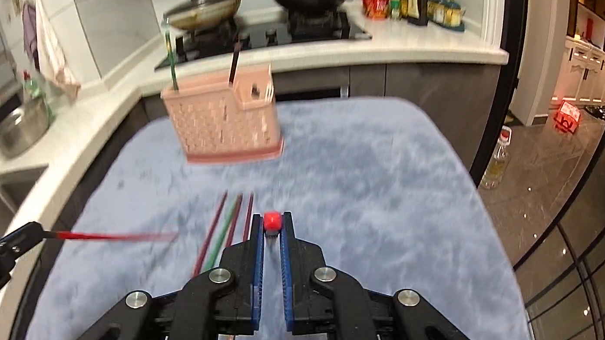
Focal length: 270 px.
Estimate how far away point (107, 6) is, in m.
0.779
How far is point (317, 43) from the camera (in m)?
0.811
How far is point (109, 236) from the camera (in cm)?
37.6
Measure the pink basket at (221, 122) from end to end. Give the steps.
Physical size: about 16.6 cm
Opposite edges: (214, 73), (229, 162)
Apparent size = sqrt((229 - 214)^2 + (162 - 73)^2) = 90 px
